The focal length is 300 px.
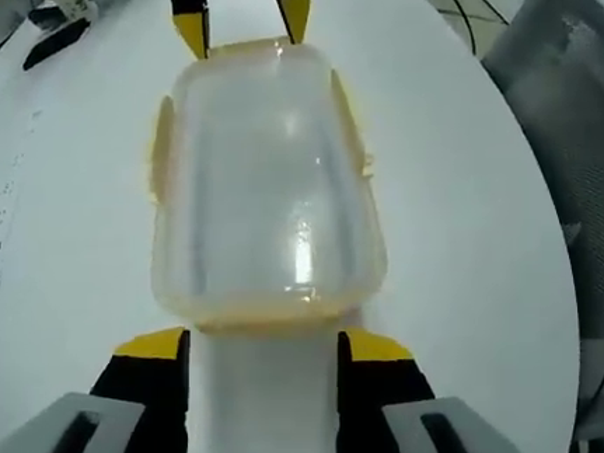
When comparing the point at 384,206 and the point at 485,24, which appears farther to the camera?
the point at 485,24

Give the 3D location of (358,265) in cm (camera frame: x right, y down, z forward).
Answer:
(3.7, 2.6, 19.4)

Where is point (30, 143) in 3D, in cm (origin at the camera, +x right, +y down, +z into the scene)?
(-35.4, -10.0, 25.4)

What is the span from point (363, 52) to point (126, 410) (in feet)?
1.10

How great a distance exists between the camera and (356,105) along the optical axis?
0.801ft

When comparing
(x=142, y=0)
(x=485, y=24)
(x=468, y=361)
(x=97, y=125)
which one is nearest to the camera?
(x=468, y=361)

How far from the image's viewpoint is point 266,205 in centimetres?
20.8

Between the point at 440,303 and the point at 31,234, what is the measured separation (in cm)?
37.0

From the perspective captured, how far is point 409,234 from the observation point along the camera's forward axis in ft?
0.66

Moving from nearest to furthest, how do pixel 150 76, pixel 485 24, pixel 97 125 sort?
pixel 97 125, pixel 150 76, pixel 485 24

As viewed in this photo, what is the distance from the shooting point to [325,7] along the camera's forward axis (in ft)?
1.02

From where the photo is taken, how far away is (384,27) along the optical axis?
0.960 ft

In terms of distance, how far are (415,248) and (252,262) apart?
11.2cm

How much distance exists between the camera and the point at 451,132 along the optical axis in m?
0.23

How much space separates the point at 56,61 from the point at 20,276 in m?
0.41

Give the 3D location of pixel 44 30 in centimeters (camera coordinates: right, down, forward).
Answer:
(-61.6, -46.8, 38.7)

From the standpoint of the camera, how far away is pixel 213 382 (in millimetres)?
169

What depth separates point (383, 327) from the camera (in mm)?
181

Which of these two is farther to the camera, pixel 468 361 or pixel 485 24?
pixel 485 24

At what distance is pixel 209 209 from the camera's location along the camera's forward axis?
0.679ft

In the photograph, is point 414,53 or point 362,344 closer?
point 362,344

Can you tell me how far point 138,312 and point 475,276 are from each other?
0.805 ft

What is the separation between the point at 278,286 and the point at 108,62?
378 mm
